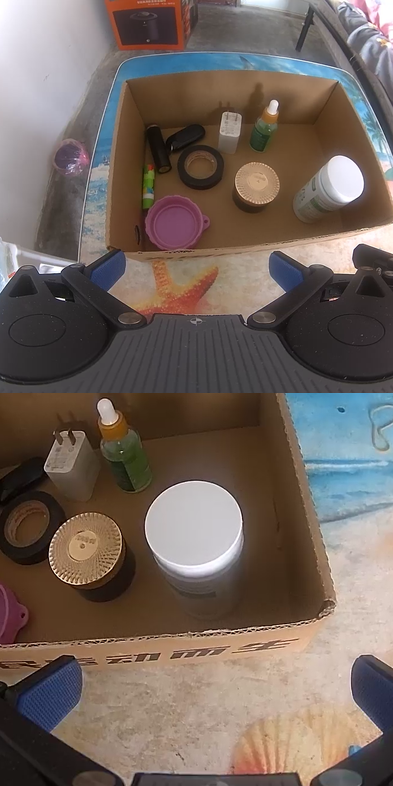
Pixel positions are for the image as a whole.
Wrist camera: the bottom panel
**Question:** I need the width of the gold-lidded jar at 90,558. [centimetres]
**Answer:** Approx. 5.2 cm.

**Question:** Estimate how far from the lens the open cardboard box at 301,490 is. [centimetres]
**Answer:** Approx. 21.3 cm.

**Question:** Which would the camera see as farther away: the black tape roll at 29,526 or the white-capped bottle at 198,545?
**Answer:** The black tape roll.

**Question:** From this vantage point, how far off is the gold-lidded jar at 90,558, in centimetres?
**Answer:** Approx. 27.9 cm.

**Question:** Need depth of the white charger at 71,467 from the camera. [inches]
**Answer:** Approx. 12.1 in.

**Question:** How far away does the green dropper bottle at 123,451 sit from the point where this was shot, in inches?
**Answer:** Approx. 11.8 in.

